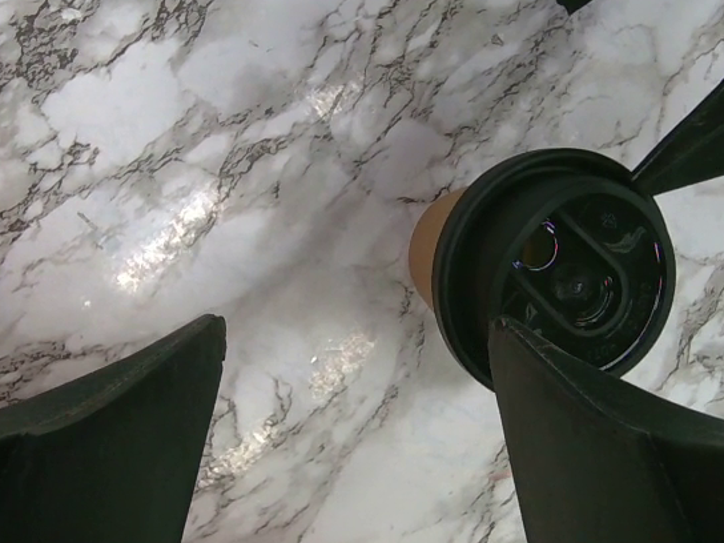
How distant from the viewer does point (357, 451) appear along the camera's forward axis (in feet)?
0.891

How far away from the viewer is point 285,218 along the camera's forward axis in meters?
0.249

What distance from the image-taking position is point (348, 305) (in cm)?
26.0

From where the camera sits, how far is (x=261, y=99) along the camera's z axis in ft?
0.786

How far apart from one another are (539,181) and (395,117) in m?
0.107

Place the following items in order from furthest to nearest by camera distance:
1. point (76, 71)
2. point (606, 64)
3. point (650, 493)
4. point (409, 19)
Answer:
point (606, 64) > point (409, 19) > point (76, 71) > point (650, 493)

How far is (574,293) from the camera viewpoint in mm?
167

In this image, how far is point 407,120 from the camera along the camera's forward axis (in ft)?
0.829

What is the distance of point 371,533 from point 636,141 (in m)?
0.255

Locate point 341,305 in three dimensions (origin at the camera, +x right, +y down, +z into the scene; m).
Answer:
(-0.010, 0.017, 0.260)

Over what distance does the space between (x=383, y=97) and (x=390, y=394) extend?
0.149 metres

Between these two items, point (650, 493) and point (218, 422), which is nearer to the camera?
point (650, 493)

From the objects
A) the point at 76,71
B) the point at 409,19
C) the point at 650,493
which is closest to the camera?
the point at 650,493

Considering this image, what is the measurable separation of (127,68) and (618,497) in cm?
24.2

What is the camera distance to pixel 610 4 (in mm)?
263

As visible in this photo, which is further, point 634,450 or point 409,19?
point 409,19

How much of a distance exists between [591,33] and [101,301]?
27.6 cm

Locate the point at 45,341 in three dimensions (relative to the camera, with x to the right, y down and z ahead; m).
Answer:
(-0.143, 0.031, 0.238)

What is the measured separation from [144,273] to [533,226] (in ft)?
0.576

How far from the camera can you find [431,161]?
258 mm

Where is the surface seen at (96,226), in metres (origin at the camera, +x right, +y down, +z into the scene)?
(-0.119, -0.020, 0.235)

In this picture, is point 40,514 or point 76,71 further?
point 76,71

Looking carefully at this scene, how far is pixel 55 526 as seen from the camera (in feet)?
0.242
